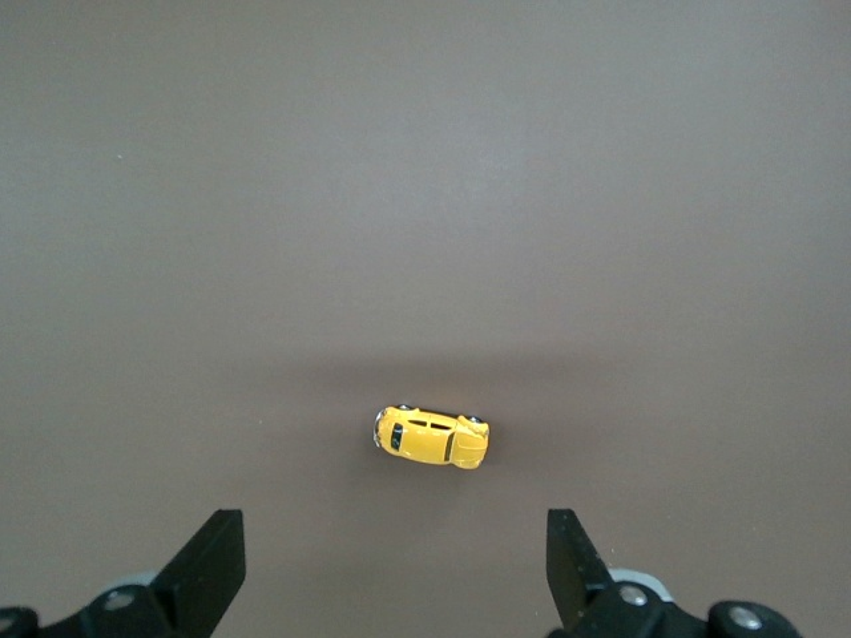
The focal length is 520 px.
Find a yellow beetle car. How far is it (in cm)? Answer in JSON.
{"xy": [432, 437], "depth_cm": 47.8}
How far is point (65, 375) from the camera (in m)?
0.51
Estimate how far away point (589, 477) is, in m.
0.51
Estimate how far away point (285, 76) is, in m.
0.47
